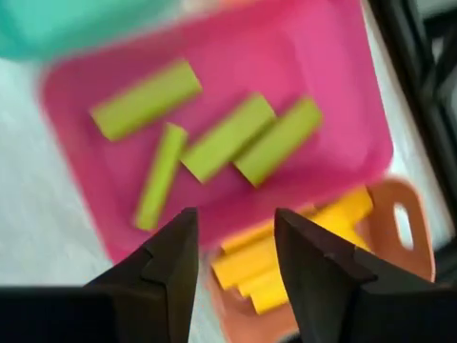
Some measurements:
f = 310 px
The axial distance from the jaws to the pink bin at (347, 143) is 127 millimetres.
In the left-right direction, the pink bin at (347, 143) is displaced from the claw by 97 millimetres to the right.
Measured against the claw, the orange bin at (394, 224) lies right.
For the fingertips to be even with the orange bin at (394, 224), the arm must advance 115 millimetres.
